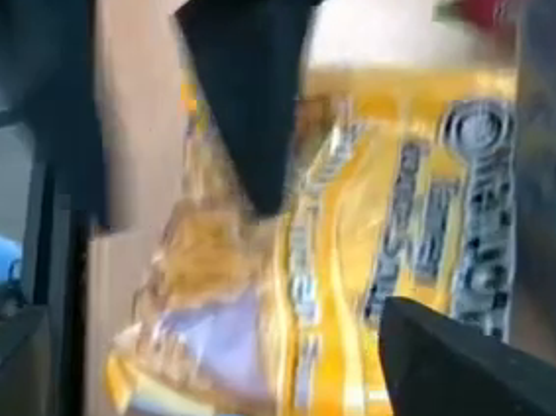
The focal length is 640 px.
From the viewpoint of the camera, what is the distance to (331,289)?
180mm

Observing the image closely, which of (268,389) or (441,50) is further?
(441,50)

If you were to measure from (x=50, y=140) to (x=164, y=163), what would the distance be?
0.14m

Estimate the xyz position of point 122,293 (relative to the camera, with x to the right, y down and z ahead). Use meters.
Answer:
(-0.054, 0.030, 0.216)

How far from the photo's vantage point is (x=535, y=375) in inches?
3.38

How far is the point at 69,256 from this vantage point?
227 millimetres

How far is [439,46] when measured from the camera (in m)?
0.27

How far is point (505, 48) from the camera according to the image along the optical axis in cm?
26.7

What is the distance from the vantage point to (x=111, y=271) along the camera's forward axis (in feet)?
0.73

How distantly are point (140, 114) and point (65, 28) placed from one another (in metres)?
0.16

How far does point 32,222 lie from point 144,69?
9.7 cm

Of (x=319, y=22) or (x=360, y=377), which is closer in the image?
(x=360, y=377)

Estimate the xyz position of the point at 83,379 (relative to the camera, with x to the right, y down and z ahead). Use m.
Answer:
(-0.062, 0.055, 0.196)

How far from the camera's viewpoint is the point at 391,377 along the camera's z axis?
0.341 feet

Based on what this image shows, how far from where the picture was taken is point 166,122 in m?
0.27

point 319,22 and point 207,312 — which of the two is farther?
point 319,22

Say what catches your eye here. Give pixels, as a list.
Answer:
- packet [366, 273]

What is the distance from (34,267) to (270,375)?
10.4 cm
